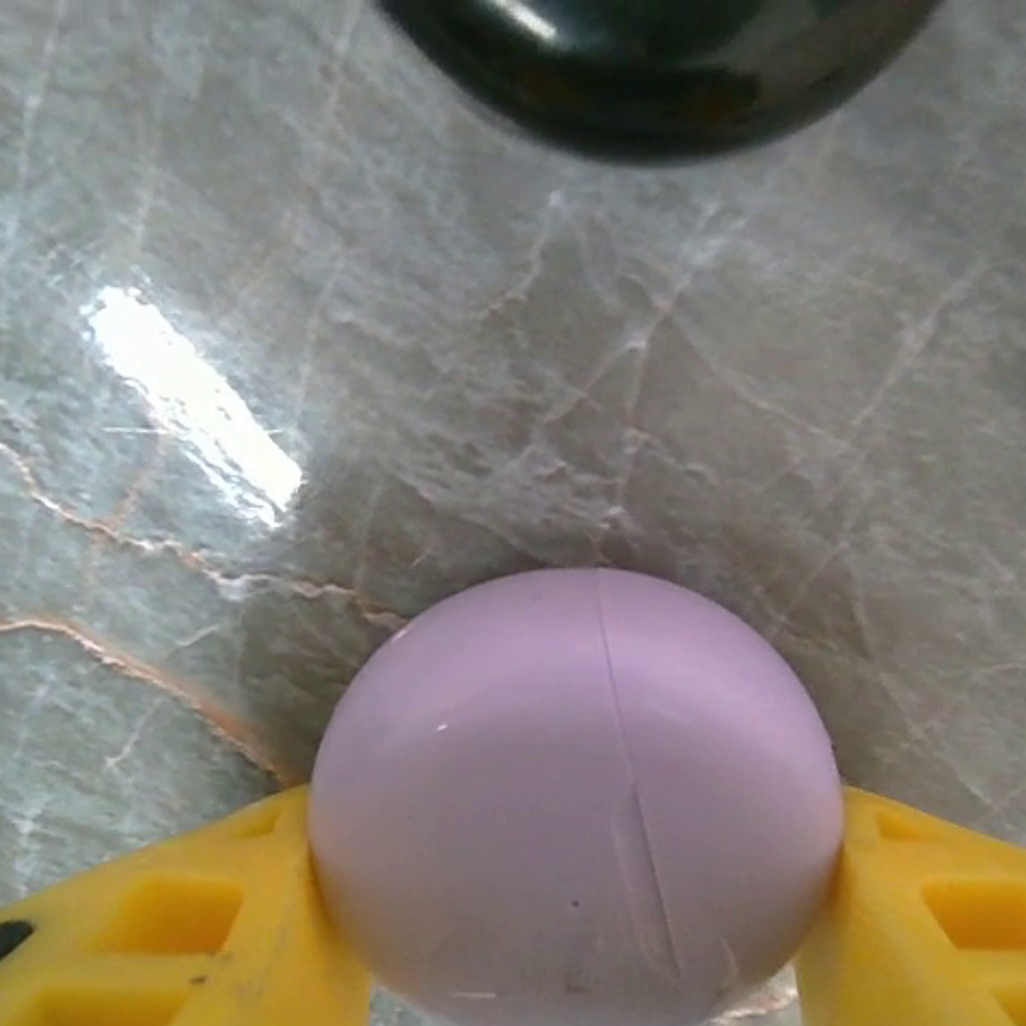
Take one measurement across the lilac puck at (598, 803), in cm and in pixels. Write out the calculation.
Real size ≈ 4.9 cm
Edges: (309, 803), (841, 803)
Size in the image = 841 - 309 = 532 px
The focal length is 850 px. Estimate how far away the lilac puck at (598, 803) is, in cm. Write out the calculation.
Distance from the camera = focal length · real size / size in the image = 850 · 4.9 / 532 = 7.8 cm
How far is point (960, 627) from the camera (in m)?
0.090
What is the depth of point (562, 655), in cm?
7.2
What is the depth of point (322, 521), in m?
0.084
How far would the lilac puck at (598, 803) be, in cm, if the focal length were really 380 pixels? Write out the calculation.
Distance from the camera = focal length · real size / size in the image = 380 · 4.9 / 532 = 3.5 cm
